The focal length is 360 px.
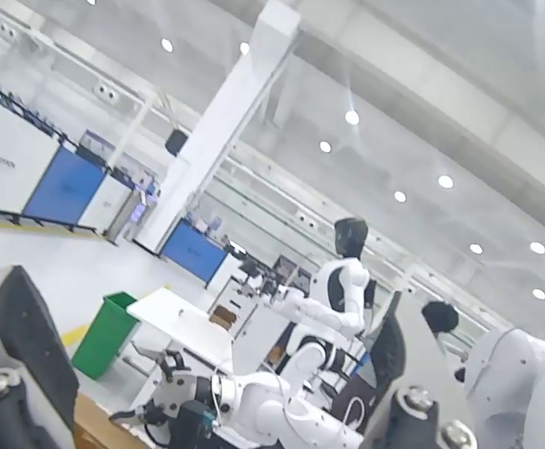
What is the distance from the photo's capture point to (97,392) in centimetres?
178.4

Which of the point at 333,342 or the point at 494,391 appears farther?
the point at 333,342

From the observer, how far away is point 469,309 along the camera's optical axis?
10.85 meters

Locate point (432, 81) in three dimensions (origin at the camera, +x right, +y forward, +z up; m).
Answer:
(3.241, 8.220, 2.902)

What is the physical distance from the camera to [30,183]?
359.0cm

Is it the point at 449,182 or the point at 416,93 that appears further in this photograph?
the point at 449,182

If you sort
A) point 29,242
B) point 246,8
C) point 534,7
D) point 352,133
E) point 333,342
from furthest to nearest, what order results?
1. point 352,133
2. point 246,8
3. point 534,7
4. point 29,242
5. point 333,342

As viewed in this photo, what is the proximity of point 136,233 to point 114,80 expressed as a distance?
449.5 centimetres

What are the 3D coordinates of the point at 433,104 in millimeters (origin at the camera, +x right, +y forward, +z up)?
(3272, 8228, 2436)

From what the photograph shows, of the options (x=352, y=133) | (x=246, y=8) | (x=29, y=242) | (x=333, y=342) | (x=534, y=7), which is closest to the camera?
(x=333, y=342)

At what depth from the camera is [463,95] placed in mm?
8280

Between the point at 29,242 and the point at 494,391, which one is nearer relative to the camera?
the point at 494,391

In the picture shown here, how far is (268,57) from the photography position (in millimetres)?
8269

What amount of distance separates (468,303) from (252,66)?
8835mm

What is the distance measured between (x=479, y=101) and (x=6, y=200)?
349.00 inches

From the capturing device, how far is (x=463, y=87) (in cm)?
829.1

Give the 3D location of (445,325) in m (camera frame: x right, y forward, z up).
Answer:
(1.036, 2.245, -0.614)

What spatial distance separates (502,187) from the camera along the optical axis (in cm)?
968.3

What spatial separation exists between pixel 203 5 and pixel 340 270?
902.1 cm

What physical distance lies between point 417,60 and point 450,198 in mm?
4013

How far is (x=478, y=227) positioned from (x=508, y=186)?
148.0 centimetres

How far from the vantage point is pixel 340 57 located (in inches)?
342.75

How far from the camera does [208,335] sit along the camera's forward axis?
6.071 ft
